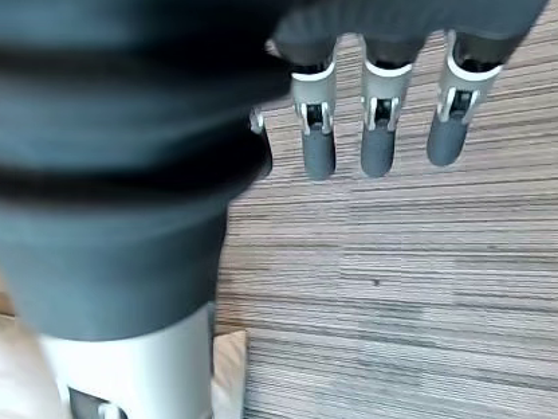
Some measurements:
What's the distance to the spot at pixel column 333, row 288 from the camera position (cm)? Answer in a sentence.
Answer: The distance between the lens and the spot at pixel column 333, row 288 is 71.0 centimetres.
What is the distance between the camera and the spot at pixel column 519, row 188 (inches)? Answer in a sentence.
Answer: From the viewpoint of this photo, the spot at pixel column 519, row 188 is 24.3 inches away.
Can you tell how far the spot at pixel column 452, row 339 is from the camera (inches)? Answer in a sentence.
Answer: Relative to the camera, the spot at pixel column 452, row 339 sits at a depth of 23.3 inches.
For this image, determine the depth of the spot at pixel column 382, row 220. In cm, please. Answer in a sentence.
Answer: The distance between the lens and the spot at pixel column 382, row 220 is 70.7 centimetres.
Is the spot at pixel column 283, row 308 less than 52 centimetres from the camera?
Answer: nope
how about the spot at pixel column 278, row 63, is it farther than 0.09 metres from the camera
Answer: nope
